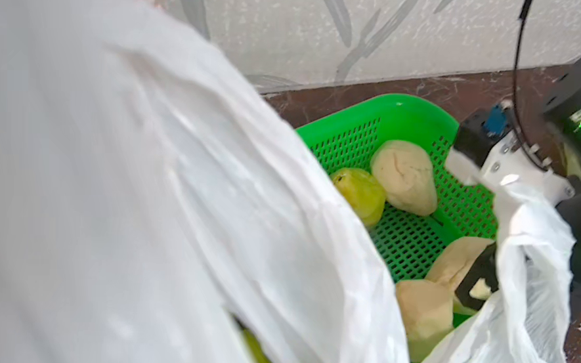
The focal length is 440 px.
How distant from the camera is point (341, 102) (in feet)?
2.070

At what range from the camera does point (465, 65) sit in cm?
72.4

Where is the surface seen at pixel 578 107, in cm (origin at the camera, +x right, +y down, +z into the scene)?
(15.5, -3.7, 22.1)

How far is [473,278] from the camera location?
0.343 meters

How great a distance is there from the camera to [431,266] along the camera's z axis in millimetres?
452

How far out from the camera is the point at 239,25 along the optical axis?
569mm

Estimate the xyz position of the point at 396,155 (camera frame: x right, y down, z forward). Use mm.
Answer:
(122, -28, 489)

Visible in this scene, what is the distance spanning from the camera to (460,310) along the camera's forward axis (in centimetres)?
40.8

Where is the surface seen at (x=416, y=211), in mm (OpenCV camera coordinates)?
(145, 32, 488)

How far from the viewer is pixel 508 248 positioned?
0.740 ft

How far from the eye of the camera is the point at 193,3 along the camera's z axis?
535mm

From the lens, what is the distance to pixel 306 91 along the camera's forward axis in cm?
63.3

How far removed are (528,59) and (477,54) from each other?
116mm

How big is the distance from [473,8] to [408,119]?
262 mm
